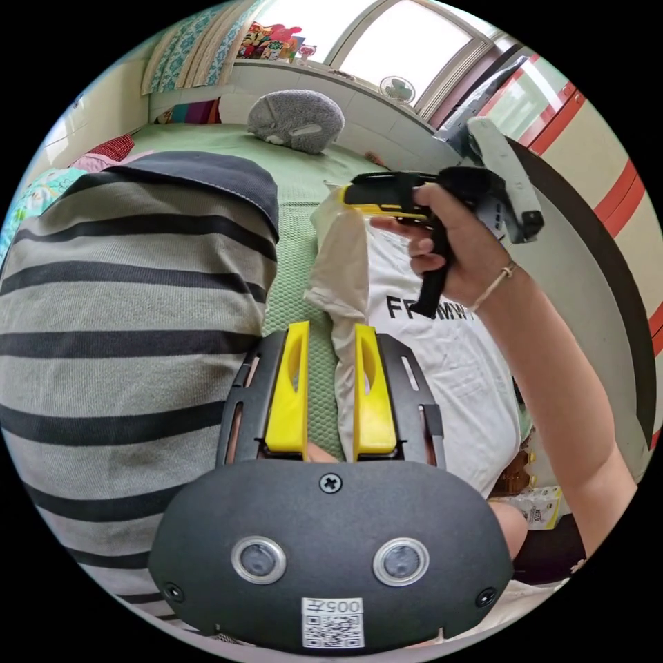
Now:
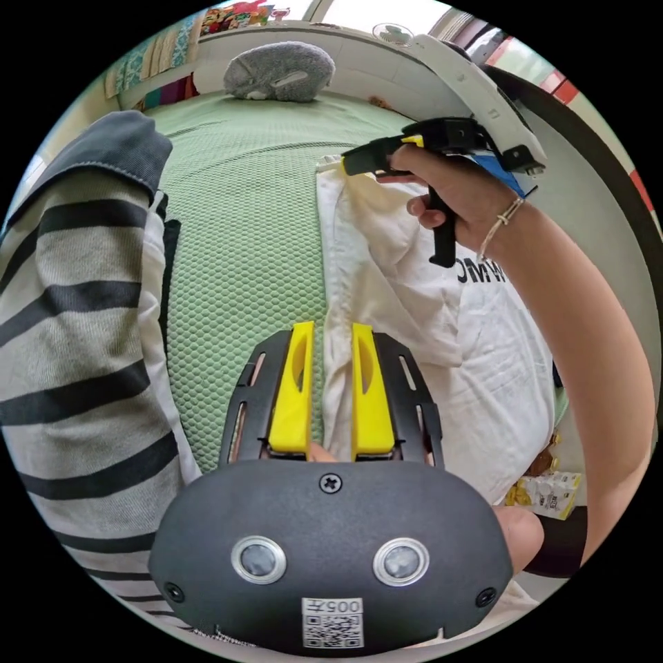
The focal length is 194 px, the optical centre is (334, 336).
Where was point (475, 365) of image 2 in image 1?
[443, 377]
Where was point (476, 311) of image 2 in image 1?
[443, 339]
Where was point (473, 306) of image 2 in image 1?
[440, 336]
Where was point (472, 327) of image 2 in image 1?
[439, 350]
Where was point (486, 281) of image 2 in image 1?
[450, 318]
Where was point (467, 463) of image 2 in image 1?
[446, 451]
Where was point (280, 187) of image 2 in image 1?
[308, 240]
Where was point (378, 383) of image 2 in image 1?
moved
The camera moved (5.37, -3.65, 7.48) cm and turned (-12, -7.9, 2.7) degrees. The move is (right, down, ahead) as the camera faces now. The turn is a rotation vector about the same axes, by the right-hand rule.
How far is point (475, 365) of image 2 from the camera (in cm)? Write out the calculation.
Match in image 1: (443, 377)
Lens distortion: too large to triangulate
Depth ≈ 20.7 cm
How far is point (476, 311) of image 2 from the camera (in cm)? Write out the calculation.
Match in image 1: (443, 339)
Lens distortion: too large to triangulate
Depth ≈ 22.5 cm
